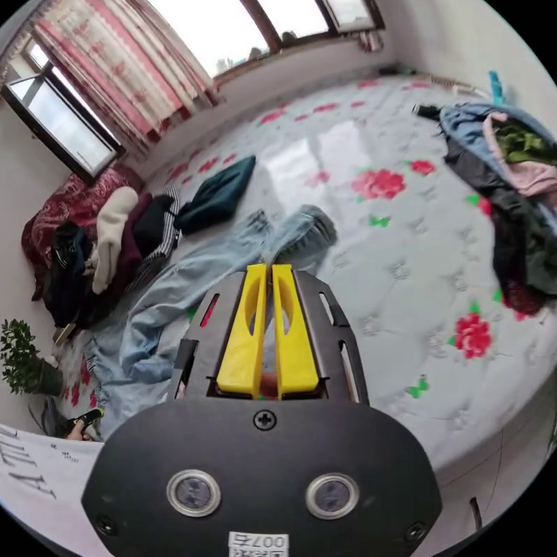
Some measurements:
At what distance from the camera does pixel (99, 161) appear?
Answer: Roughly 93.5 centimetres.
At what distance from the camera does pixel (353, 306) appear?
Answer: Roughly 29.9 centimetres.
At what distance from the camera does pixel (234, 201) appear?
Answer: Roughly 52.7 centimetres.
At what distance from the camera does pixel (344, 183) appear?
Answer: Roughly 43.5 centimetres.
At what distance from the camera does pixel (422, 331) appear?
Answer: Roughly 24.1 centimetres.
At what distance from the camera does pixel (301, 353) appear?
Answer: Roughly 7.1 centimetres.
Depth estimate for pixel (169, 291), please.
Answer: Roughly 45.1 centimetres.
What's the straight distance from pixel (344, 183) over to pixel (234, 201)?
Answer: Roughly 30.7 centimetres.
